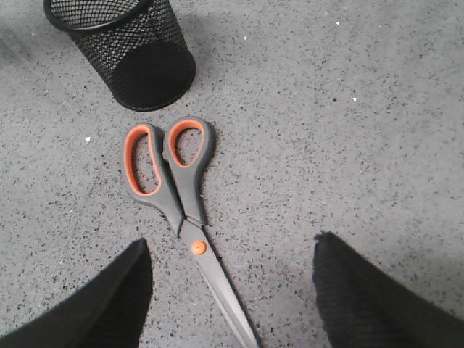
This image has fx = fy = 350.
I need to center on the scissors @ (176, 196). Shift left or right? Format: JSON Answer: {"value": "left"}
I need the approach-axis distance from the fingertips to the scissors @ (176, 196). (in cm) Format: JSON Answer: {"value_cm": 14.5}
